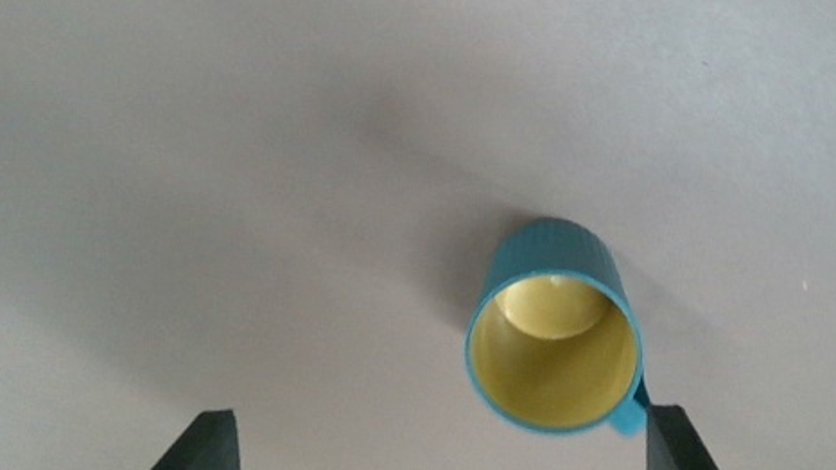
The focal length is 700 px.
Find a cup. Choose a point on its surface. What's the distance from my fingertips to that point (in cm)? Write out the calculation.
Where the fingertips would meet: pixel (443, 418), depth ≈ 16.4 cm
Cup: pixel (555, 352), depth ≈ 38.4 cm
Ahead = object depth − fingertip depth = 38.4 − 16.4 = 22.0 cm
Right of the fingertips ≈ 4.8 cm
Down from the fingertips ≈ 4.3 cm
Straight-line distance = √(ahead² + right² + down²) = √(22.0² + 4.8² + 4.3²) = 22.9 cm
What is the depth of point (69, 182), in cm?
42.4
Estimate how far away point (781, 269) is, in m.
0.389
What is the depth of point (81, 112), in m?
0.415
